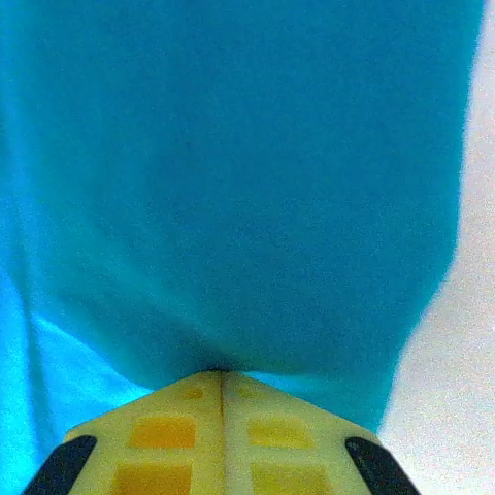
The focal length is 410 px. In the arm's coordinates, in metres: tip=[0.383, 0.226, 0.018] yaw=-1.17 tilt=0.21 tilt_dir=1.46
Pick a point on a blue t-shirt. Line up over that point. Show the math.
Blue t-shirt: at (228, 186)
Going straight down, the gripper lands at: (222, 387)
Offset right in the image: about 0.001 m
Offset up in the image: about 0.048 m
Image right, in the arm's axes = (cos(yaw), sin(yaw)) = (cos(-1.17), sin(-1.17)) = (0.390, -0.921)
Image up, in the arm's axes = (-sin(yaw), cos(yaw)) = (0.921, 0.390)
Move = offset right * image right + offset up * image up = 0.001 * (0.390, -0.921) + 0.048 * (0.921, 0.390) = (0.045, 0.018) m
Target = tip + move = (0.383, 0.226) + (0.045, 0.018) = (0.428, 0.244) m
Length of the move = sqrt(0.045^2 + 0.018^2) = 0.048 m
Lined up to begin with (within 0.02 m)? 0.048 >= 0.02, so no
